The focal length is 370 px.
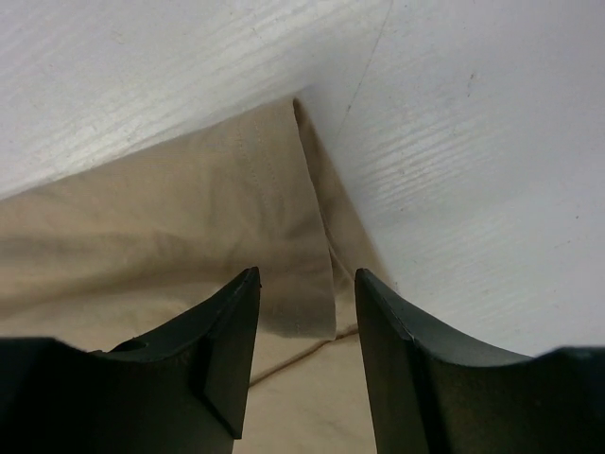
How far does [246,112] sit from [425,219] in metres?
0.091

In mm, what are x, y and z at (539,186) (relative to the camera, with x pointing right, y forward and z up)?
(101, 162, 20)

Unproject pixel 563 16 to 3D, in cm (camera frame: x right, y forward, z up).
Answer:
(9.3, 13.5, 8.0)

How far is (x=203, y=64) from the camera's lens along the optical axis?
0.472 feet

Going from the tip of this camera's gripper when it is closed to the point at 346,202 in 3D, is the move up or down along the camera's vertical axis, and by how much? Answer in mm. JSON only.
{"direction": "up", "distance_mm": 31}

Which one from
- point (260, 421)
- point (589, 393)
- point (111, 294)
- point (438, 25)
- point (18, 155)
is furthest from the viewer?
point (260, 421)

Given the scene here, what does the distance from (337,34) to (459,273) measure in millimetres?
121

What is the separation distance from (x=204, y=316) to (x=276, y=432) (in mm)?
167

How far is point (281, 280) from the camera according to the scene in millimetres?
177

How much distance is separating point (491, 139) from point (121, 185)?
0.521ft

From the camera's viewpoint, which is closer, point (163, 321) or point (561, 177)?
point (561, 177)

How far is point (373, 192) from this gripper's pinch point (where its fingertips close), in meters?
0.048

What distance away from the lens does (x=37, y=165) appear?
161mm

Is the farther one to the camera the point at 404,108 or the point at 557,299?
the point at 557,299

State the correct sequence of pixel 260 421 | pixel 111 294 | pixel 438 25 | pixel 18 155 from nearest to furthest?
1. pixel 438 25
2. pixel 18 155
3. pixel 111 294
4. pixel 260 421

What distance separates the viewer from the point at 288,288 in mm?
178

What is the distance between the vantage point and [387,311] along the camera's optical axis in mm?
98

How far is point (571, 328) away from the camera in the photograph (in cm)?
19.3

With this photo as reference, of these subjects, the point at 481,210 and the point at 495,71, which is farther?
the point at 481,210

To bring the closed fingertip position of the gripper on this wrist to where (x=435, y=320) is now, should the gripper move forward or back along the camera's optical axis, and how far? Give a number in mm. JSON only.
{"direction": "back", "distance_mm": 56}

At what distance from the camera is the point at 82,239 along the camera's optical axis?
0.171 m

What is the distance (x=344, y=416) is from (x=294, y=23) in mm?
207

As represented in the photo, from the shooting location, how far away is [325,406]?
0.712 ft

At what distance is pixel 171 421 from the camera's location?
6.1 cm

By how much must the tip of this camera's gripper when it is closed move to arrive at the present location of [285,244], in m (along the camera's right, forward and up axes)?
(-0.010, 0.021, 0.013)

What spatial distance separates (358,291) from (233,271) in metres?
0.066

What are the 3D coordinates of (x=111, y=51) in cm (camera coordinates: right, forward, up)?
(-7.7, 14.2, 7.0)
